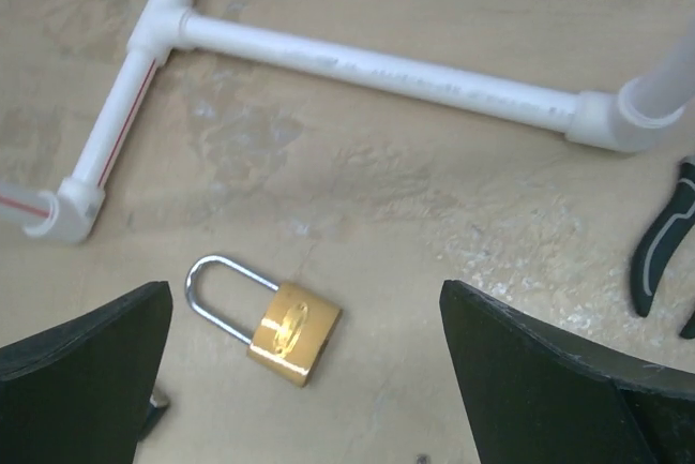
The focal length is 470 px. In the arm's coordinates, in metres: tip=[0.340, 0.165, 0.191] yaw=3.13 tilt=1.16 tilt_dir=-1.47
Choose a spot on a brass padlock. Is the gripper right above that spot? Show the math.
Brass padlock: pixel (289, 339)
Where the gripper would land: (373, 338)
Error right in the image ≈ -0.052 m
Error up in the image ≈ -0.001 m
Image right, in the arm's axes = (cos(yaw), sin(yaw)) = (cos(3.13), sin(3.13)) = (-1.000, 0.012)
Image up, in the arm's axes = (-sin(yaw), cos(yaw)) = (-0.012, -1.000)
Move = error right × image right + error up × image up = -0.052 × (-1.000, 0.012) + (-0.001) × (-0.012, -1.000) = (0.052, 0.000) m
Target = tip + move = (0.340, 0.165) + (0.052, 0.000) = (0.392, 0.165) m
Distance to move = √(0.052² + 0.000²) = 0.052 m
Lined up (within 0.02 m)? 0.052 ≥ 0.02, so no
